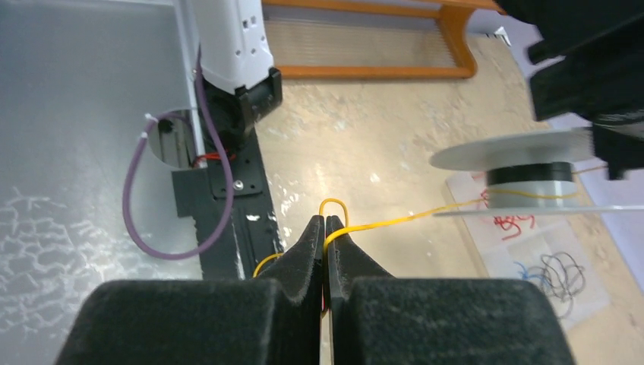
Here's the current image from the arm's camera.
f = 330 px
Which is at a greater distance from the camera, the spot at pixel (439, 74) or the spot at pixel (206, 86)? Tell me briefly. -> The more distant is the spot at pixel (439, 74).
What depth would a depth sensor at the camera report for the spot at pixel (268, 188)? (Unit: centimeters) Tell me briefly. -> Roughly 48.4 cm from the viewpoint.
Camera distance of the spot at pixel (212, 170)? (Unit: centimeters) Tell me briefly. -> Approximately 45.4 cm.
